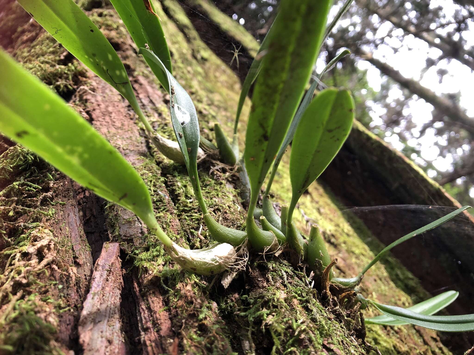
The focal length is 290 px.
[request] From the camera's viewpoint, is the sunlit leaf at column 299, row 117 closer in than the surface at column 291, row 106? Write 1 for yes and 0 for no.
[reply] 0
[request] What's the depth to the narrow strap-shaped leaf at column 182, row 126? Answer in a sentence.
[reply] The narrow strap-shaped leaf at column 182, row 126 sits about 5.1 inches away.
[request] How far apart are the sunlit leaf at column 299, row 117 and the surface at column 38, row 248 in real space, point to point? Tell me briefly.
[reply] 4.9 inches or so.
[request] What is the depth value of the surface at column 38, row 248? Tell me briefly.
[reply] Roughly 4.3 inches.
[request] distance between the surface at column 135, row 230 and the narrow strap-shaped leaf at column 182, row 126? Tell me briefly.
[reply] Around 2.1 inches.
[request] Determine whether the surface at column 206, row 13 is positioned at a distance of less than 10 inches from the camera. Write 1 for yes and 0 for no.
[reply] 1
